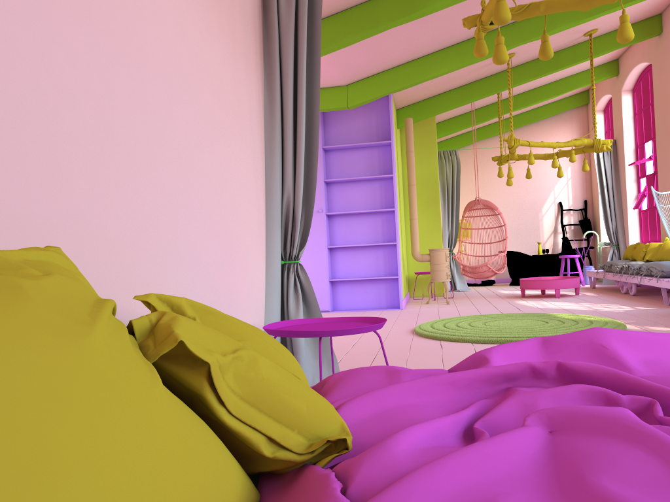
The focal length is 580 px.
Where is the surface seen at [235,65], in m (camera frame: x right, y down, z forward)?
(-0.53, -1.02, 3.09)

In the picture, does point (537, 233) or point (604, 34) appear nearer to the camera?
point (604, 34)

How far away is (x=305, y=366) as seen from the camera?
11.1 feet

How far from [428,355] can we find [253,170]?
199cm

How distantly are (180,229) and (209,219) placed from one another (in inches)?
12.4

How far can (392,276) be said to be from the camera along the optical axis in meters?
8.04

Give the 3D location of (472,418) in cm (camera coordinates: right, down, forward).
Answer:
(32, 37, 134)

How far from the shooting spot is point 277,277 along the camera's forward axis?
3463 mm

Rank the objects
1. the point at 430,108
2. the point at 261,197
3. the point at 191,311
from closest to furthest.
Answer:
the point at 191,311 < the point at 261,197 < the point at 430,108

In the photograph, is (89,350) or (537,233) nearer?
(89,350)

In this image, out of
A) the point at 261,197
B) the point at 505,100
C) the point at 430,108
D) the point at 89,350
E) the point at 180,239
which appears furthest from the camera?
the point at 505,100

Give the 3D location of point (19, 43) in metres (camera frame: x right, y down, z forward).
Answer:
(-0.78, -0.53, 1.44)

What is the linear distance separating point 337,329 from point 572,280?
6808 mm

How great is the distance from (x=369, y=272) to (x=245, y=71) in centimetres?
531

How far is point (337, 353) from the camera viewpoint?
15.3ft

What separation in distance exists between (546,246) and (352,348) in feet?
30.5

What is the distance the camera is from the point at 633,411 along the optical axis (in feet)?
4.30

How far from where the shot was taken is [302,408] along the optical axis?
1.22 m

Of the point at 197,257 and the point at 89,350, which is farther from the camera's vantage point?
the point at 197,257

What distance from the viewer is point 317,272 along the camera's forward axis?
8189 mm

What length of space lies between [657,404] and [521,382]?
33cm

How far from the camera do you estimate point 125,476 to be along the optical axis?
2.30 ft

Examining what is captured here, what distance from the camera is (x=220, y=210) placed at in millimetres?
2754
